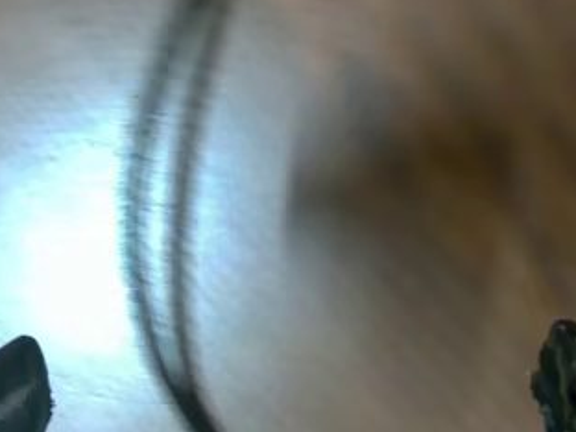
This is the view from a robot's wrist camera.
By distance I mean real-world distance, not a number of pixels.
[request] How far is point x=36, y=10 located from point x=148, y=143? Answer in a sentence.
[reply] I get 0.043 m.
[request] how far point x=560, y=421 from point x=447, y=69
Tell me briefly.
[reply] Just about 0.074 m.
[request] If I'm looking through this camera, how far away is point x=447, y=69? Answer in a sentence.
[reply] It's 0.131 m away.
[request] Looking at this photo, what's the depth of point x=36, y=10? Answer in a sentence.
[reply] Its depth is about 0.144 m.
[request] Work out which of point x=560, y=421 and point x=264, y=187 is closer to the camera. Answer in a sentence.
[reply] The closer one is point x=560, y=421.
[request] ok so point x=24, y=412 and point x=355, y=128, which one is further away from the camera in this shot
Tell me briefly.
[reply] Looks like point x=355, y=128.
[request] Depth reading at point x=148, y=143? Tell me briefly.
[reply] About 0.148 m.
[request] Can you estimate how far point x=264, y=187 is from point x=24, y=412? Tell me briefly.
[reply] About 0.073 m.
